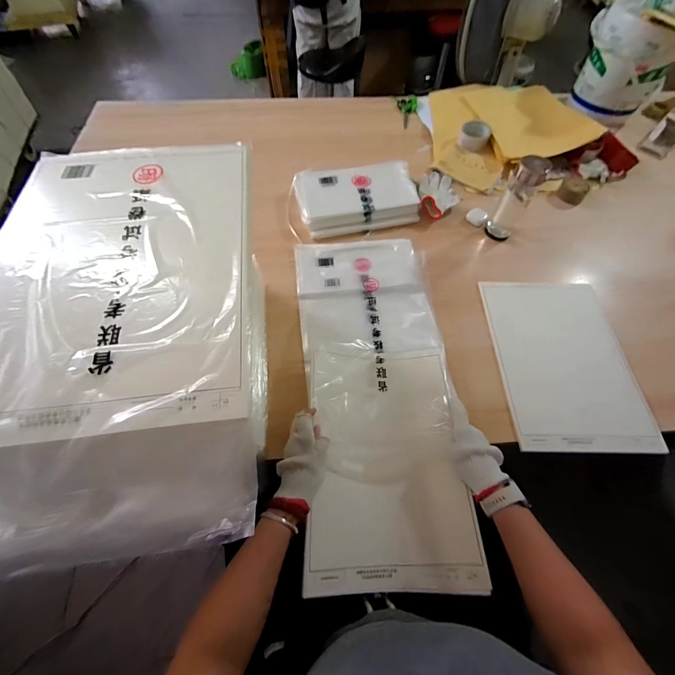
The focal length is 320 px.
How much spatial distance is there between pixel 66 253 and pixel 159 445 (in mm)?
237

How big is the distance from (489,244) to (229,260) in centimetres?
70.5

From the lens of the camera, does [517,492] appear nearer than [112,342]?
No

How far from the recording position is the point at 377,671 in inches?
9.86

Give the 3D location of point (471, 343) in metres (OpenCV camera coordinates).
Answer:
(0.285, 0.012, 0.694)

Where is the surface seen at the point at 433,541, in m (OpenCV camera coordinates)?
(0.140, 0.297, 0.474)

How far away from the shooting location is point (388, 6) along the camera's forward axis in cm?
195.6

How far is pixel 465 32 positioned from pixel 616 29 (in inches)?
15.89

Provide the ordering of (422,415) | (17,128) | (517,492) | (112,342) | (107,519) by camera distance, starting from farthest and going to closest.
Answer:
1. (17,128)
2. (422,415)
3. (517,492)
4. (112,342)
5. (107,519)

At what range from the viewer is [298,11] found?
5.621 ft

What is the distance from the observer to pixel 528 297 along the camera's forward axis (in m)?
0.712

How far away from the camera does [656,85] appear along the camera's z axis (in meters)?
0.952

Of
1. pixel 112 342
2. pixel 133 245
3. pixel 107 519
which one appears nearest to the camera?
pixel 107 519

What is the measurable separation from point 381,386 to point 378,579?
28.7 centimetres

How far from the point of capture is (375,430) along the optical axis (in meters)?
0.544

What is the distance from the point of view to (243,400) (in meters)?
0.278

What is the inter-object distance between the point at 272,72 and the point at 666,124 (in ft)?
7.339

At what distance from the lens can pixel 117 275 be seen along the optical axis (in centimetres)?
32.9

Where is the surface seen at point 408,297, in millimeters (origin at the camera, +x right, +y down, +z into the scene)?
(160, -89, 728)

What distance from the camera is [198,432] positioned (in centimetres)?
26.5

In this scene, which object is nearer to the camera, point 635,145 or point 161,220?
point 161,220

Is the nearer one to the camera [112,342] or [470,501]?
[112,342]

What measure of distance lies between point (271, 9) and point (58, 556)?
2656 mm
